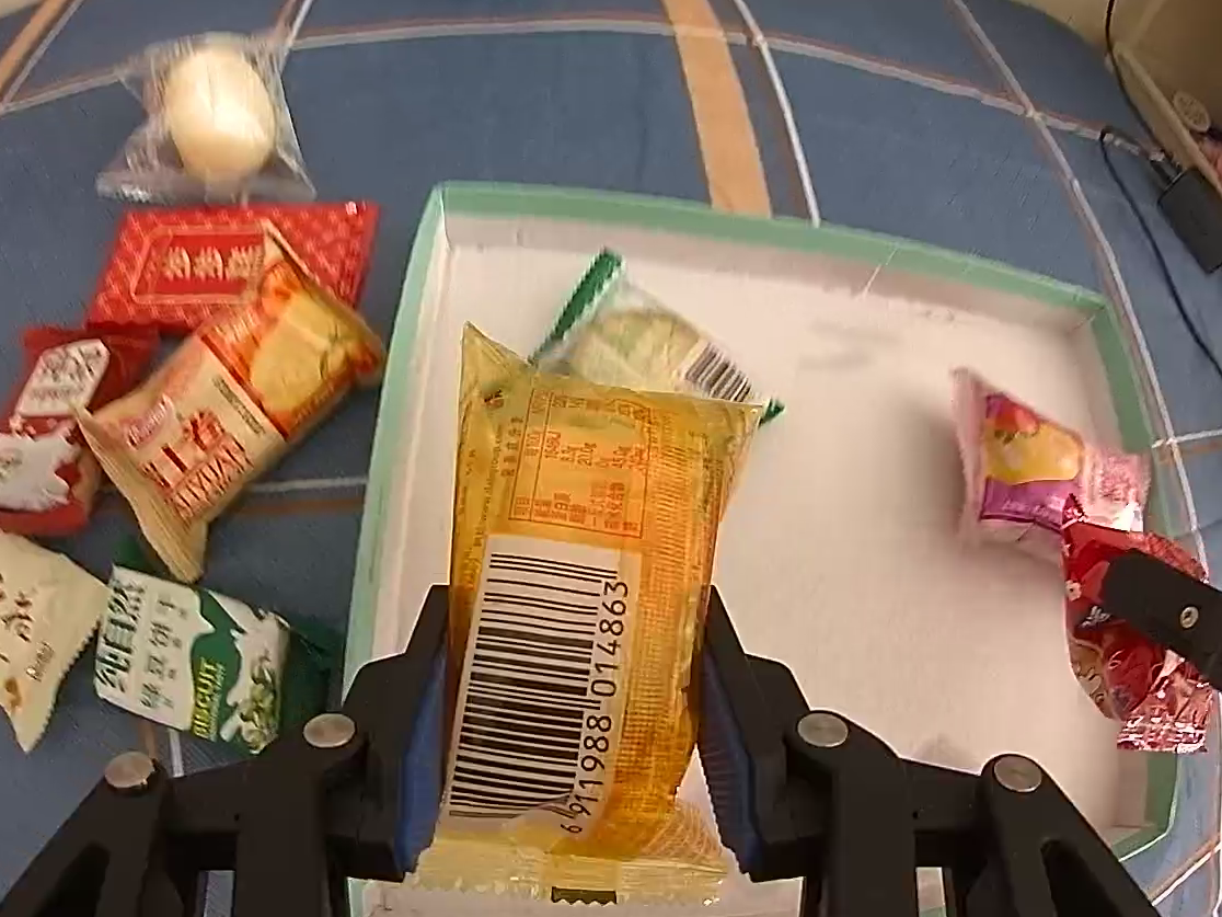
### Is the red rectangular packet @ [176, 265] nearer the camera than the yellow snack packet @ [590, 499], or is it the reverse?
The yellow snack packet.

